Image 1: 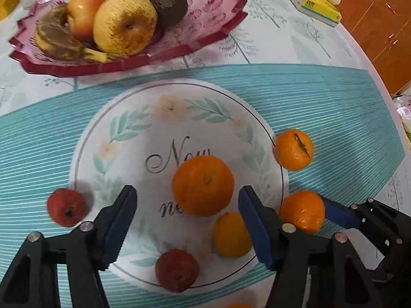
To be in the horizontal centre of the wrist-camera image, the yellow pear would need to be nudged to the right.
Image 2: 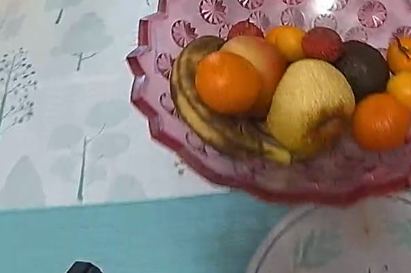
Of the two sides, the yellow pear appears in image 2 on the right.
